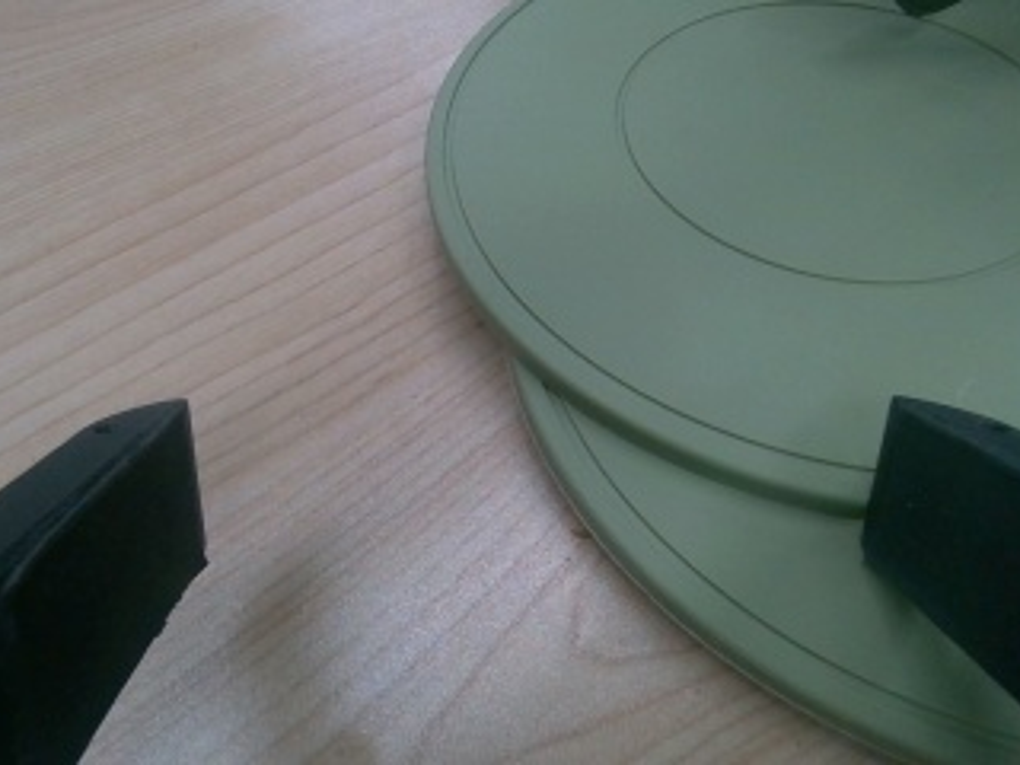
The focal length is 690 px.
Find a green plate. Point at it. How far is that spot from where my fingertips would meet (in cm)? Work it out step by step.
Where the fingertips would meet: at (515, 428), depth ≈ 11.4 cm
Green plate: at (750, 565), depth ≈ 10.1 cm
Ahead = object depth - fingertip depth = 10.1 - 11.4 = -1.3 cm
Right of the fingertips ≈ 3.4 cm
Down from the fingertips ≈ 1.9 cm
Total distance = √(ahead² + right² + down²) = √((-1.3)² + 3.4² + 1.9²) = 4.1 cm
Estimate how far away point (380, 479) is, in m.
0.123
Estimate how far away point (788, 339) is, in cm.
10.6
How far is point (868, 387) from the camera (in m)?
0.101
